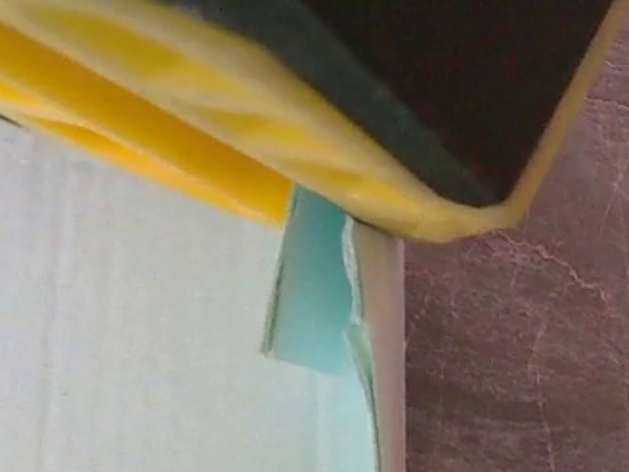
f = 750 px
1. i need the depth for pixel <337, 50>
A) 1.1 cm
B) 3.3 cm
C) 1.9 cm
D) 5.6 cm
B)
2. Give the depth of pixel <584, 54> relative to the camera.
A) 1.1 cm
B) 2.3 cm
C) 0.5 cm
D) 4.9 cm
D)
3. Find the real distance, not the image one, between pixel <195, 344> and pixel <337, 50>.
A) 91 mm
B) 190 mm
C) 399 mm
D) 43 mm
A)
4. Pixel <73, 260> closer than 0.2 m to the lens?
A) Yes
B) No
A)
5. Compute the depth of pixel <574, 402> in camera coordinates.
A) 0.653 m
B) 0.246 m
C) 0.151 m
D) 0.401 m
C)
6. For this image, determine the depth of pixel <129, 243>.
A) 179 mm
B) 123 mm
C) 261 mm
B)
